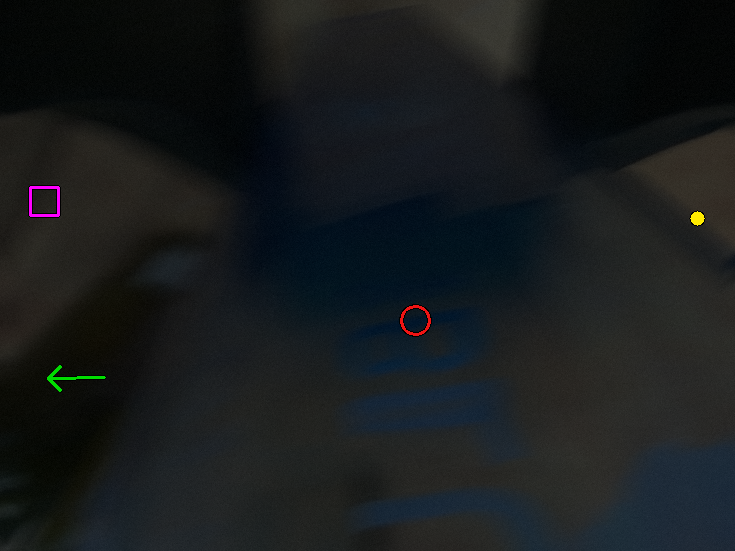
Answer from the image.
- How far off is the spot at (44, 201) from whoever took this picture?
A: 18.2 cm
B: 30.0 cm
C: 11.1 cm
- B
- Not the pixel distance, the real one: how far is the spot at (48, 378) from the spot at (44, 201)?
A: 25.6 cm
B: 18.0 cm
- B
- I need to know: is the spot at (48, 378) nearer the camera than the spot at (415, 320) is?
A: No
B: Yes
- A
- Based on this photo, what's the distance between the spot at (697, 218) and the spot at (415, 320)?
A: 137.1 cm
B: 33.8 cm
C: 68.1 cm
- B
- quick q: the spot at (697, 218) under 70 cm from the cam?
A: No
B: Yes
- B
